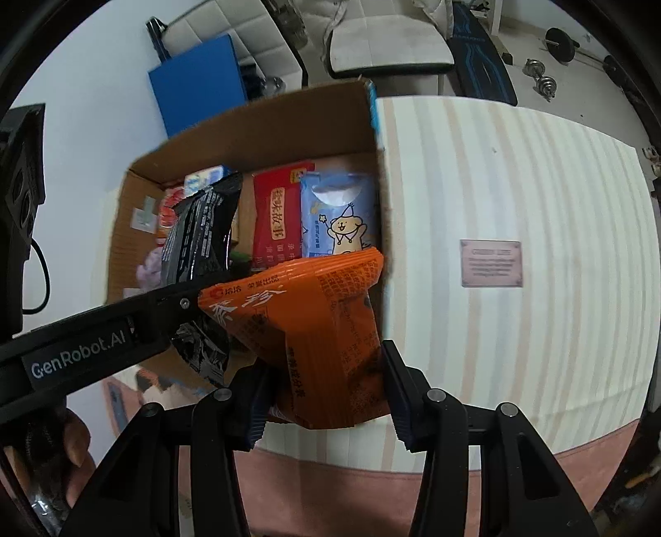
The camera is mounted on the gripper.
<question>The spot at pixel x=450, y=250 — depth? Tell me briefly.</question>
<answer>Approximately 9.3 inches.</answer>
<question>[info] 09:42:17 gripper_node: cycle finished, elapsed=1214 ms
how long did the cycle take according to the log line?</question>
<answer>the cycle took 1214 ms.</answer>
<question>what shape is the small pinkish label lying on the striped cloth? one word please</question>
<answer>rectangular</answer>
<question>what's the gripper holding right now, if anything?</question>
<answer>it's holding an orange plastic packet between its black jaws.</answer>
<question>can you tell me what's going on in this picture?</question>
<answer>a black gripper is handling an orange packet at an open cardboard box of colourful packets, next to a striped cloth on a table, with chairs and dumbbells in the background.</answer>
